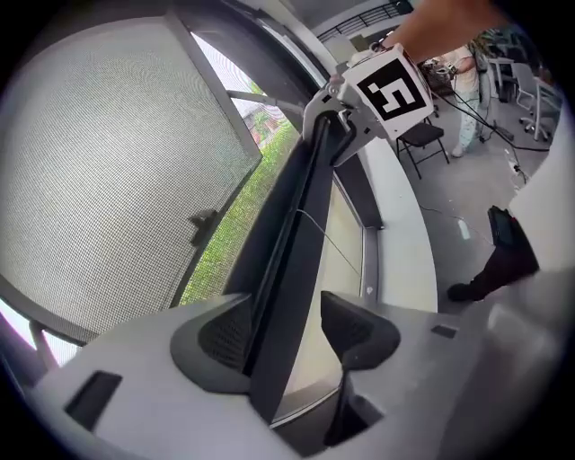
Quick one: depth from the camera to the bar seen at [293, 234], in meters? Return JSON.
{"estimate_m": 0.146}
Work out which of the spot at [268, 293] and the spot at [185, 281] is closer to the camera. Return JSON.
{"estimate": "spot at [268, 293]"}
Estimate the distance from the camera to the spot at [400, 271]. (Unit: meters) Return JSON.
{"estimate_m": 0.555}
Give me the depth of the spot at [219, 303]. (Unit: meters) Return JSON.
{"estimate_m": 0.061}
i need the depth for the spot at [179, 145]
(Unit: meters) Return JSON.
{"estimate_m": 0.289}
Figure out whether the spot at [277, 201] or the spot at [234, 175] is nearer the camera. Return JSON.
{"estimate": "spot at [277, 201]"}
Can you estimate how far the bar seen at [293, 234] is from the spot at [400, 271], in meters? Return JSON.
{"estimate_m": 0.739}
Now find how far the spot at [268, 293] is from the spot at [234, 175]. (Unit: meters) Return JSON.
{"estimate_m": 0.476}
